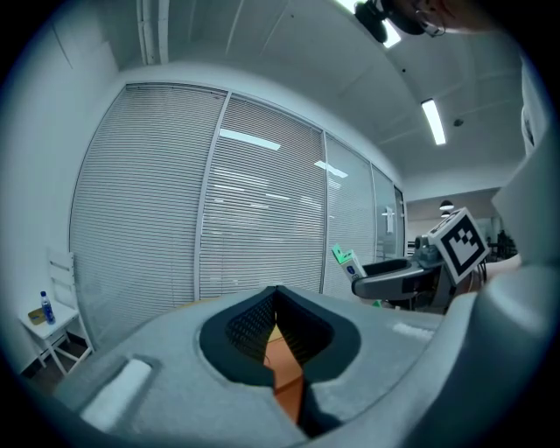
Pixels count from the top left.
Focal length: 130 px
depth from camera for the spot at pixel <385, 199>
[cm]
Maybe 207.5 cm.

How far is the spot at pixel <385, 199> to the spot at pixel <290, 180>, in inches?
83.4 in

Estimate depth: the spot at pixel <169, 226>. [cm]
Depth: 71.6 cm.

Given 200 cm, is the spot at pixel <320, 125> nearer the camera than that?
yes

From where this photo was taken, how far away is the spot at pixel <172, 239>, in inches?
About 28.4 in.

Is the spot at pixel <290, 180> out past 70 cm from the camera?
yes

